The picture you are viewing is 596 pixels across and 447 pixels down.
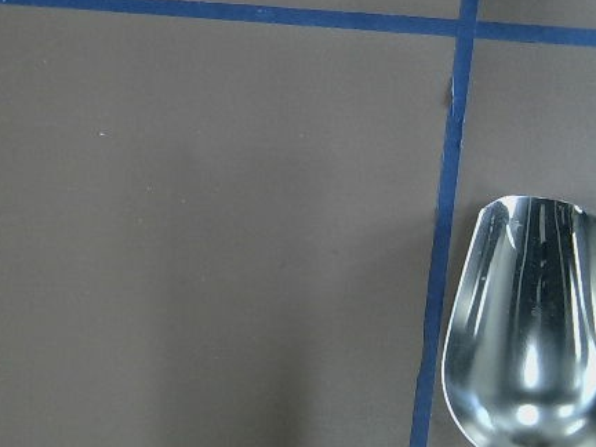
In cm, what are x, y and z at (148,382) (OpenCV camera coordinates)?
(-9.3, 9.9, 39.4)

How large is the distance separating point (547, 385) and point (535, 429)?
0.080 feet

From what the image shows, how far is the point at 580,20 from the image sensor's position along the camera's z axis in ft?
1.22

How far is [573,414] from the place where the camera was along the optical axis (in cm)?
33.7

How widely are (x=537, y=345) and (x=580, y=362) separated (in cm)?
2.3

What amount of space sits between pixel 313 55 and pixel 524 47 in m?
0.12

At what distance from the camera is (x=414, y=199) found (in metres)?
0.38

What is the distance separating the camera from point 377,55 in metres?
0.38

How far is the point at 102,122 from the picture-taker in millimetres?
400

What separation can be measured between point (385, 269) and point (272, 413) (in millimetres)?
111

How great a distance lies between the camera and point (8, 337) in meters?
0.40

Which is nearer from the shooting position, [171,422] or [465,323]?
[465,323]

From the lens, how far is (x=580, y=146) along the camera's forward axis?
1.213 feet

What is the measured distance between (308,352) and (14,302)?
0.19 m

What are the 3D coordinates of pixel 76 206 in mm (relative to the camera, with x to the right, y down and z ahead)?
(-139, -11, 401)

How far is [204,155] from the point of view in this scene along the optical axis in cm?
39.3

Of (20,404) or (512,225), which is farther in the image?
(20,404)

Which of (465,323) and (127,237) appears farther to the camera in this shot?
(127,237)

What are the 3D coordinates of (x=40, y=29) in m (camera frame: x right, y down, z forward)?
(-0.162, -0.122, 0.406)

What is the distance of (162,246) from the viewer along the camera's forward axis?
39.5 centimetres

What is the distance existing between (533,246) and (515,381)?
76 mm
